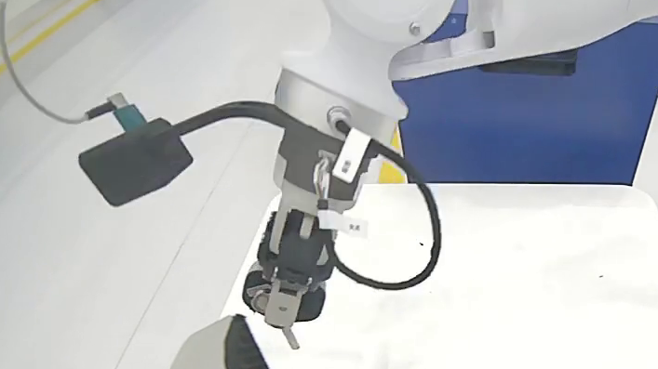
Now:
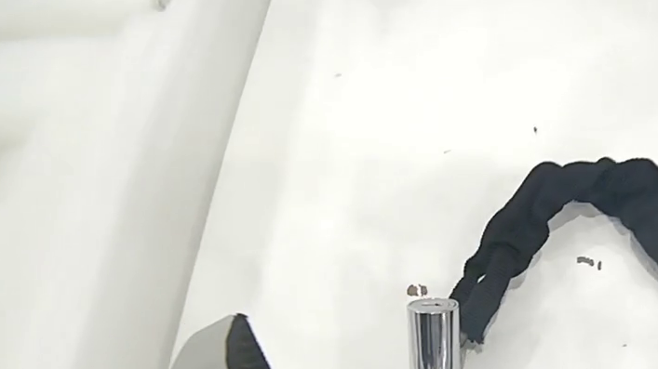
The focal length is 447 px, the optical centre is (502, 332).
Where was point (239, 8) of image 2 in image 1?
out of view
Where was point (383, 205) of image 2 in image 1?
out of view
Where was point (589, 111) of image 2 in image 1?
out of view
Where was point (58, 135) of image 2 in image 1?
out of view
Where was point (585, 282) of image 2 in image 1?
out of view
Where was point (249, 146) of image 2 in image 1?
out of view
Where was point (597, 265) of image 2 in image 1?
out of view
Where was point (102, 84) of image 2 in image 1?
out of view
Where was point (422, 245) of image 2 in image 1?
out of view
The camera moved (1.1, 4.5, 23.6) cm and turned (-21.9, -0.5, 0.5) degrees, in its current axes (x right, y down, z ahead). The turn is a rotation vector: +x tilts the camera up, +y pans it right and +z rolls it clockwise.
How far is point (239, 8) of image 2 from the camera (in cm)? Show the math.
Same point in image 1: out of view, so can't triangulate
Depth by eye ≈ 23.0 cm
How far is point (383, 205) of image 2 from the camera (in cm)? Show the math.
Same point in image 1: out of view, so can't triangulate
Depth by eye ≈ 21.7 cm
